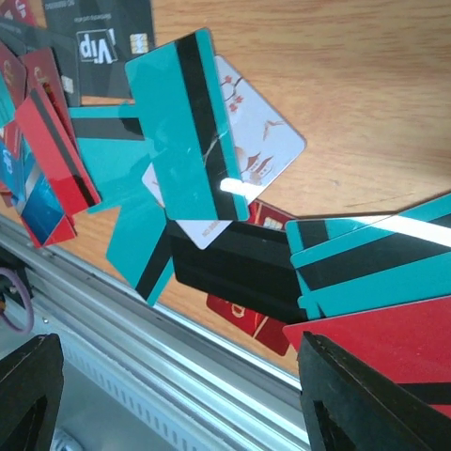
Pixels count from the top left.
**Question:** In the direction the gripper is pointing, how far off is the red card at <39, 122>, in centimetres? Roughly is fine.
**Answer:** 19 cm forward.

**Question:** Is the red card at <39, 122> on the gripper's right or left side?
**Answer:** I'm going with left.

